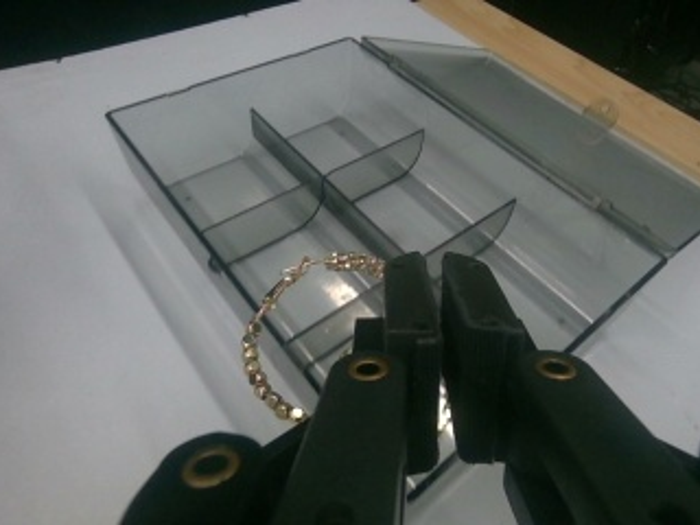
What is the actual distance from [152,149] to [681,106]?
190.5cm

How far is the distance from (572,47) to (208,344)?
1.578 metres

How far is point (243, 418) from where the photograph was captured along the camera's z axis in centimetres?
16.7

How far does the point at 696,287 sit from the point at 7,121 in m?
0.359

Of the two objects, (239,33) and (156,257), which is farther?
(239,33)

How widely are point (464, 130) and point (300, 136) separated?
0.312 feet

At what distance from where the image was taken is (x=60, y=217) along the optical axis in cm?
22.3

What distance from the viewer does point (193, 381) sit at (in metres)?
0.175

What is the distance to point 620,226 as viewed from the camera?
0.559ft

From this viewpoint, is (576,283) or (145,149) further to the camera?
(145,149)

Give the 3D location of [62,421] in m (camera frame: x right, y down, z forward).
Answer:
(-0.096, 0.053, 0.164)

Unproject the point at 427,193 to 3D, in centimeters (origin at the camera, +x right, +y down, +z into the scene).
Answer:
(3.9, -3.5, 23.8)

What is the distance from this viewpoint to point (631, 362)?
7.27 inches

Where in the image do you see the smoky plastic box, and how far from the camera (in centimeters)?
(377,187), 23.7 centimeters

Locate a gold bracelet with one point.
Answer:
[283, 329]

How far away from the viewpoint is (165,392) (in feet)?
0.565

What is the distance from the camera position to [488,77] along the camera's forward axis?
31.5 centimetres

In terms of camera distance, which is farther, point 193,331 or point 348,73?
point 348,73

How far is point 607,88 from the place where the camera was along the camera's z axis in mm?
357
